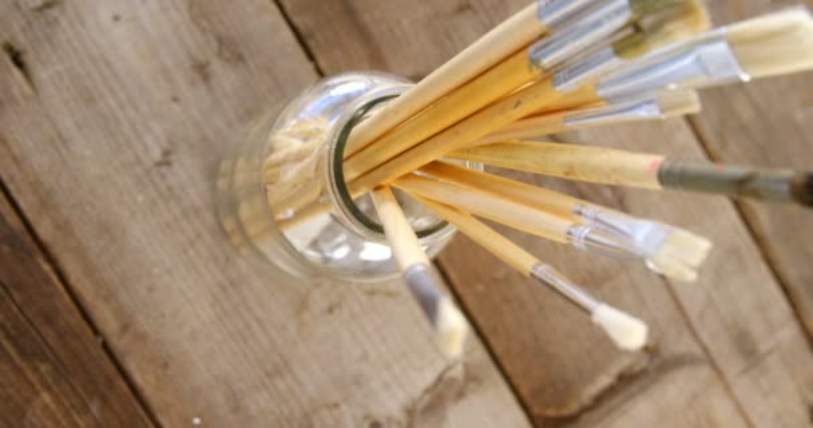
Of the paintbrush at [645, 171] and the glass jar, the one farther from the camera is the glass jar.
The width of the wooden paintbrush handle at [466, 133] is 8 mm.
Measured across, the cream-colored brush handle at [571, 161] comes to 12 mm.
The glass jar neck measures 58 mm across.
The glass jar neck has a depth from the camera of 511 mm.
